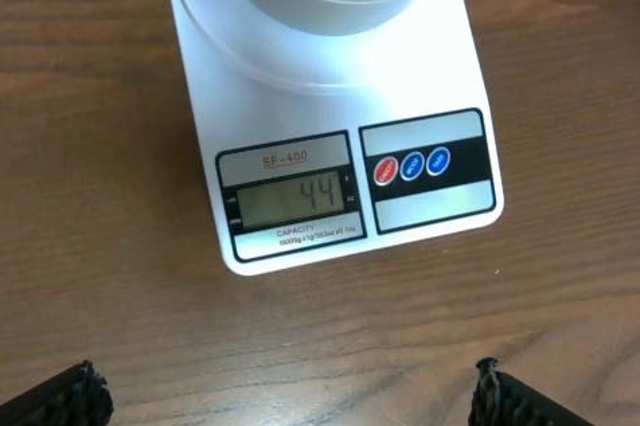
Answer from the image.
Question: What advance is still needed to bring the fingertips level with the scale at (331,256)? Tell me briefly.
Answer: Around 12.4 cm forward.

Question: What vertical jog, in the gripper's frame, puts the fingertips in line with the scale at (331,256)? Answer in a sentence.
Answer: It's 3.1 cm down in the gripper's frame.

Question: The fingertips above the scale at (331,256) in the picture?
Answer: No.

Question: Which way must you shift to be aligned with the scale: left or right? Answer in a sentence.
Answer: The answer is right.

